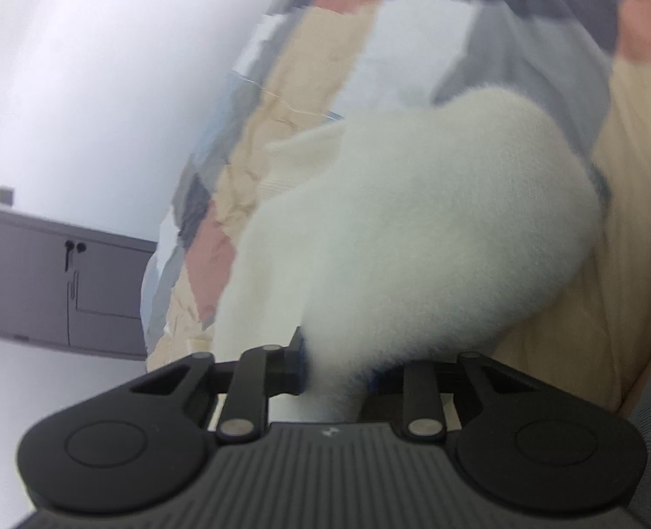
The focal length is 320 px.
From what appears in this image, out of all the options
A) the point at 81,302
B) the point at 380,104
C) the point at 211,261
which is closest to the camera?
the point at 380,104

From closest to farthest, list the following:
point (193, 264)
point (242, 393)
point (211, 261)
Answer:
1. point (242, 393)
2. point (211, 261)
3. point (193, 264)

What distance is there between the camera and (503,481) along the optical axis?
37 millimetres

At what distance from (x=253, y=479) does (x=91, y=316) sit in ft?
6.40

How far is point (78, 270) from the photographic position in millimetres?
1271

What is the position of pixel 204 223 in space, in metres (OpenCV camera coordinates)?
(-0.242, -0.081, 0.609)

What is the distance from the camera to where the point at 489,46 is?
187 mm

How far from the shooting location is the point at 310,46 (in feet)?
1.39

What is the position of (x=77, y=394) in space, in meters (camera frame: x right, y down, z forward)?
(-1.447, 0.756, 1.357)

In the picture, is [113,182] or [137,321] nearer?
[113,182]

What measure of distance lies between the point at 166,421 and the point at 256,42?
31.24 inches

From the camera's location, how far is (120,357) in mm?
1739

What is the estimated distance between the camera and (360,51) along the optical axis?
0.32 m

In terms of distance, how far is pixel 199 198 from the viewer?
660 millimetres

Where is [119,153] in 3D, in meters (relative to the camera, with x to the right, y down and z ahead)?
(-0.840, -0.444, 1.061)

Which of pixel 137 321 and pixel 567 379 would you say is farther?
pixel 137 321

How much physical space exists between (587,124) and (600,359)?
142 mm

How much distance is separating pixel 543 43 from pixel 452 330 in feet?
0.74

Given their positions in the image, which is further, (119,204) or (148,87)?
(119,204)

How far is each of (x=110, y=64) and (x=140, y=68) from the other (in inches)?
4.98

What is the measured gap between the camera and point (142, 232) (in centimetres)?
133.8

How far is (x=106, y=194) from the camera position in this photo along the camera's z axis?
44.73 inches

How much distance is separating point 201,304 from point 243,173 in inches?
9.38
